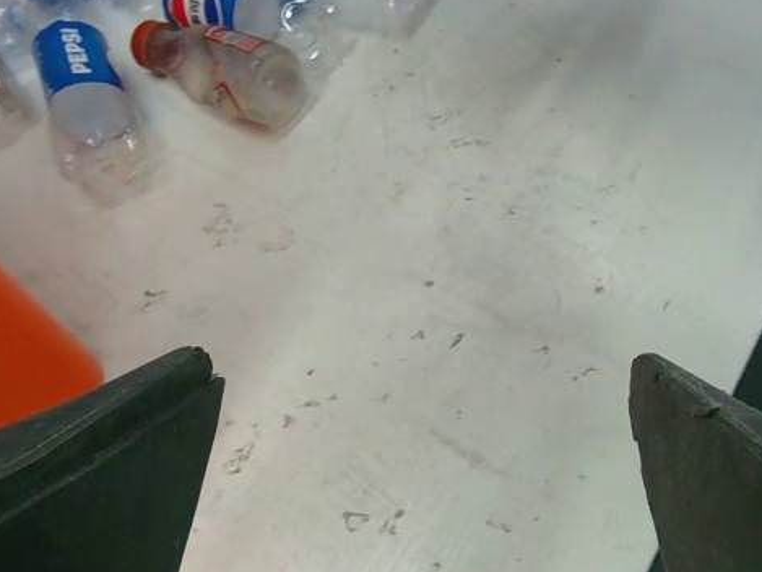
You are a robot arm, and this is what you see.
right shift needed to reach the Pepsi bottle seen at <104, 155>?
nope
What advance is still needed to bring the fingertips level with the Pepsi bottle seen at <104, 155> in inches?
About 11.4 inches, forward only.
